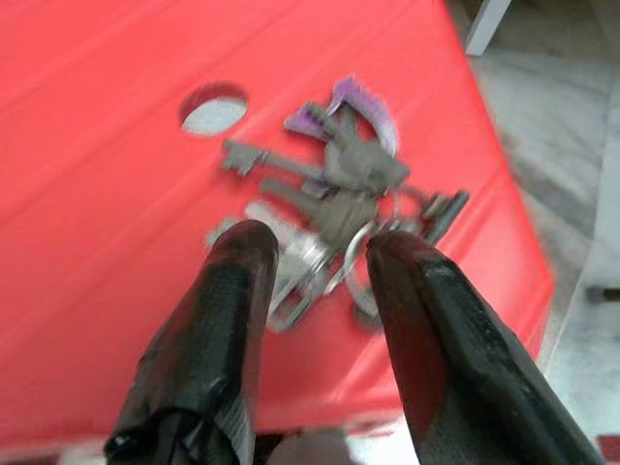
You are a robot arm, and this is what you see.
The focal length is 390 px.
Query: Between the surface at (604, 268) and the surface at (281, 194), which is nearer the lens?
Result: The surface at (281, 194).
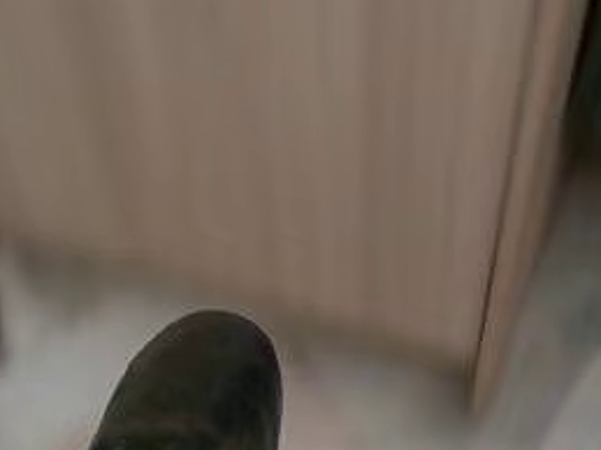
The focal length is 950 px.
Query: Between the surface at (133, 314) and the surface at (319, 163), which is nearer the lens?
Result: The surface at (319, 163).
